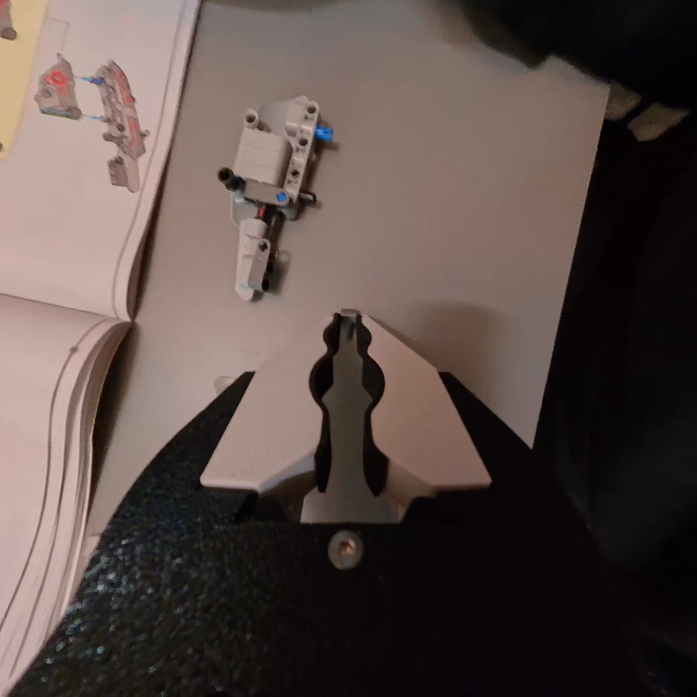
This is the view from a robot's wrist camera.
Say the depth of the open instruction booklet at pixel (75,169). In metres, please. Format: JSON
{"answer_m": 0.148}
I want to know how far the grey table at pixel (452,226) is from the camera. In metres, please. Format: JSON
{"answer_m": 0.159}
Distance of the partly built grey lego assembly at pixel (273,188) from the lens, in metres? Format: JSON
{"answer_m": 0.137}
is the surface at (223,43) closer than 0.3m to the camera
Format: JSON
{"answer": true}
How far off is the surface at (378,273) from whoever took this picture, in metres? Format: JSON
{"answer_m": 0.156}
nearer the camera? the surface at (492,246) or the surface at (41,367)
Format: JSON
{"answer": "surface at (41,367)"}
how far away is the surface at (360,172) from the grey table at pixel (452,226)
In metres, please. Format: JSON
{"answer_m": 0.058}
